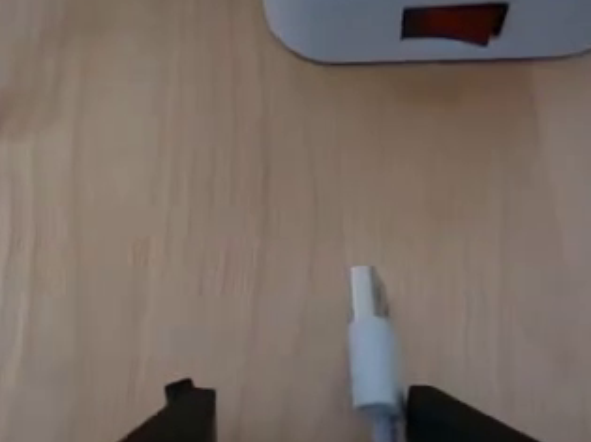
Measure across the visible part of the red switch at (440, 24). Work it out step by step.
Real size ≈ 2.2 cm
Edge pixels: (402, 24), (503, 24)
Size in pixels = 503 - 402 = 101 px
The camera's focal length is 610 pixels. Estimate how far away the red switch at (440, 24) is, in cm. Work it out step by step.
Depth = focal length · real size / size in pixels = 610 · 2.2 / 101 = 13.3 cm
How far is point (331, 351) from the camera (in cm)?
12.9
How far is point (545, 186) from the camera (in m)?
0.134
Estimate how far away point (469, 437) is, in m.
0.083
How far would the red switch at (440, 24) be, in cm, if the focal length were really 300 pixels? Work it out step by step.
Depth = focal length · real size / size in pixels = 300 · 2.2 / 101 = 6.5 cm
